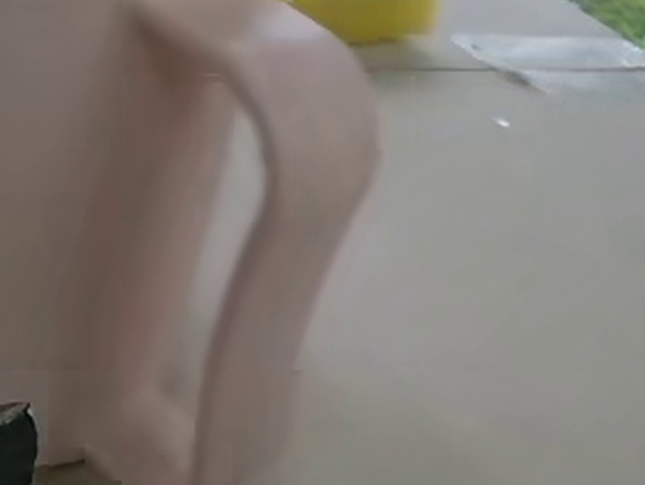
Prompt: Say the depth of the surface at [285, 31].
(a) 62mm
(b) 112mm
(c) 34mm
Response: (b) 112mm

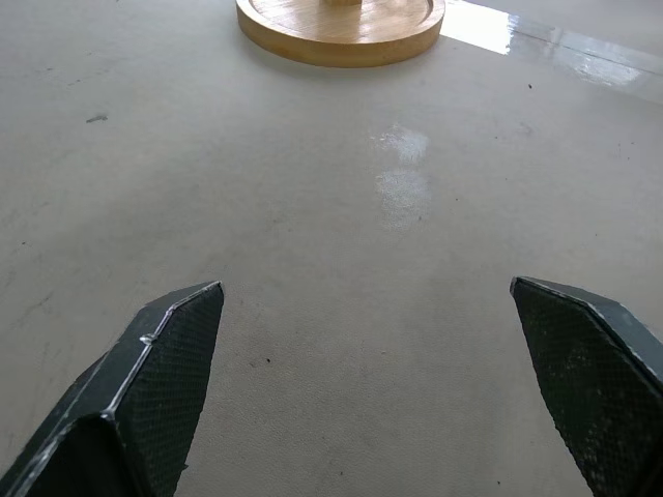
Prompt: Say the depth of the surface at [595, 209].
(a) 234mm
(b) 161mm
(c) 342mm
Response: (b) 161mm

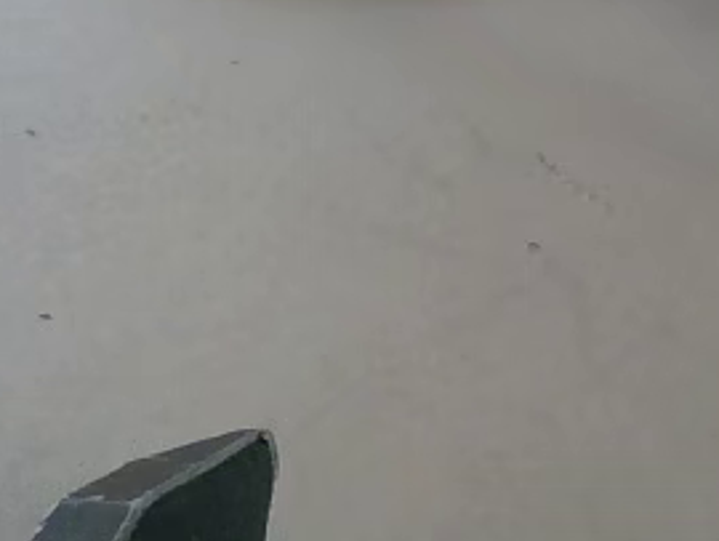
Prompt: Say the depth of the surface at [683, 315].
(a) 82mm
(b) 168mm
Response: (b) 168mm

